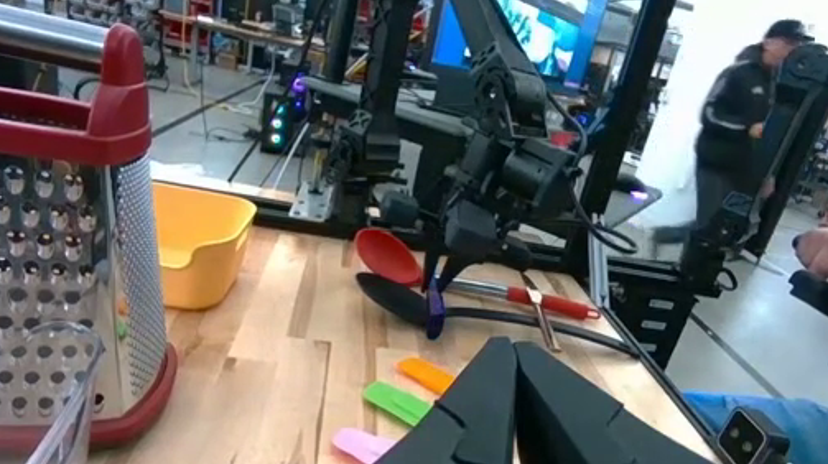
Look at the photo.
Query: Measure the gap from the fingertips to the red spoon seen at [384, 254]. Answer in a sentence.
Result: The red spoon seen at [384, 254] lies roughly 0.443 meters from the fingertips.
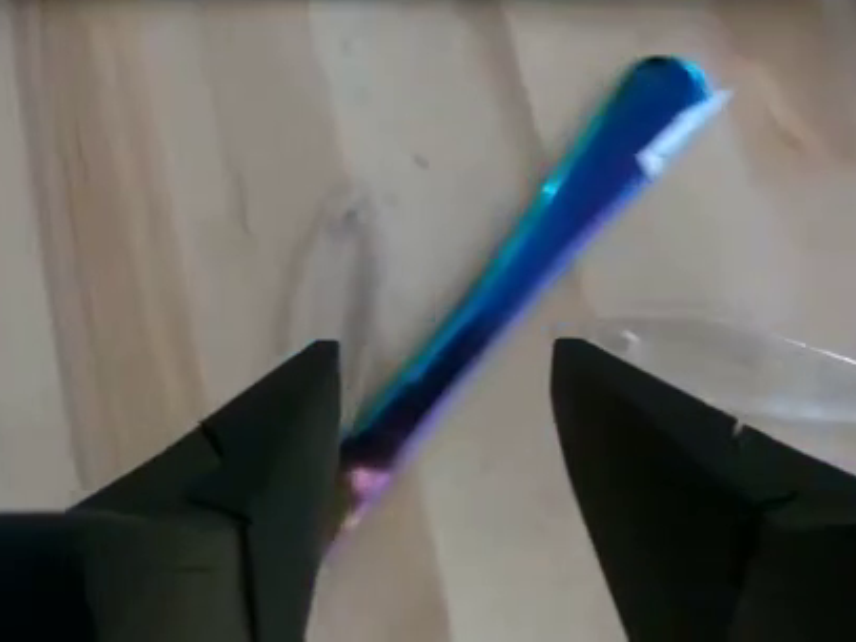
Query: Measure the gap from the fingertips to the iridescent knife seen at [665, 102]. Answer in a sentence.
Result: The iridescent knife seen at [665, 102] lies roughly 0.091 meters from the fingertips.
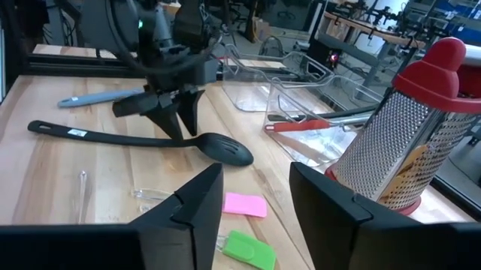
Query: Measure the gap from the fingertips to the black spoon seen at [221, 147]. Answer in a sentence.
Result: The black spoon seen at [221, 147] lies roughly 0.295 meters from the fingertips.
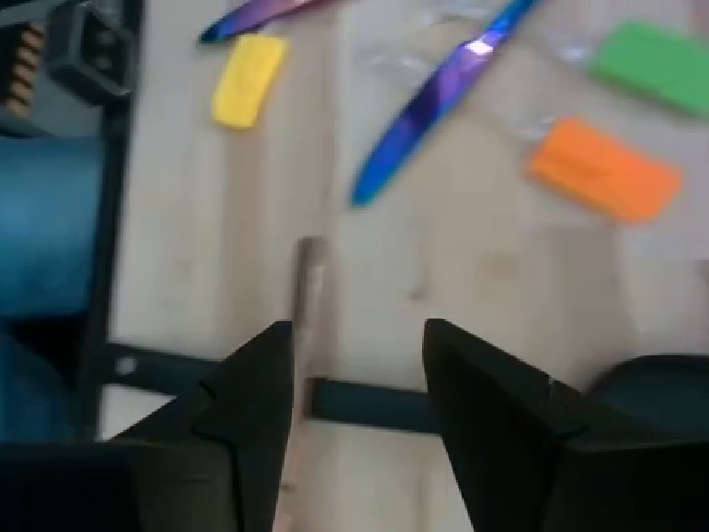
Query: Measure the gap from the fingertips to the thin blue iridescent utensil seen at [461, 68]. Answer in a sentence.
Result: The thin blue iridescent utensil seen at [461, 68] lies roughly 0.199 meters from the fingertips.
